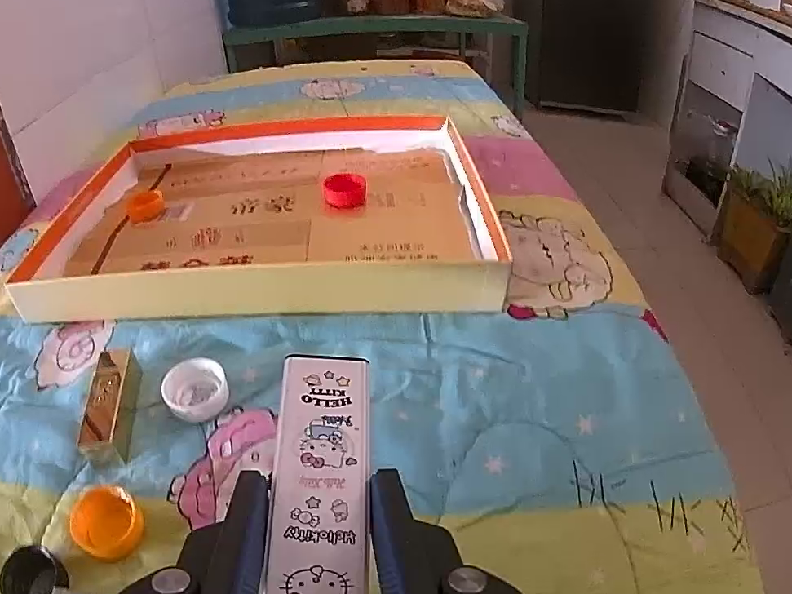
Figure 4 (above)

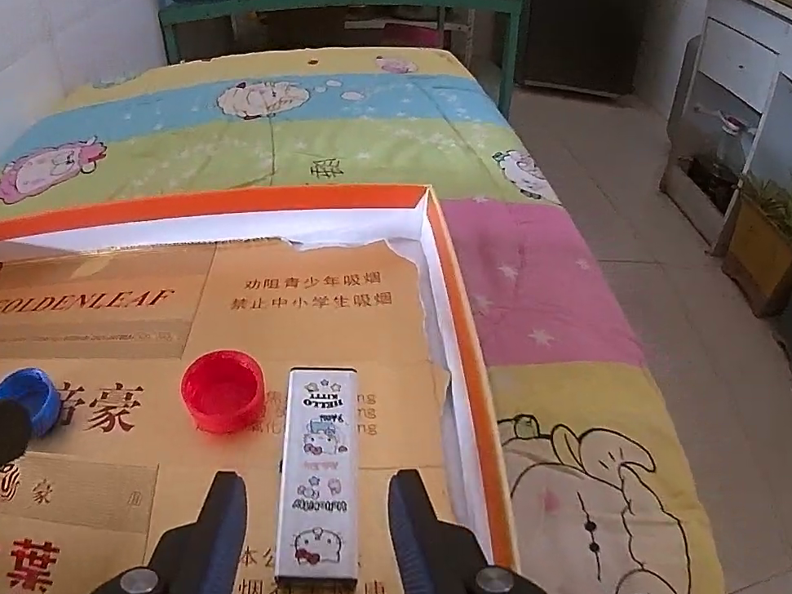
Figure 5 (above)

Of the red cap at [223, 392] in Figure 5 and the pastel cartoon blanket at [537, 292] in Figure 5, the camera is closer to the red cap.
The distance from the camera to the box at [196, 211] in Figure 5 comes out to 9.7 in.
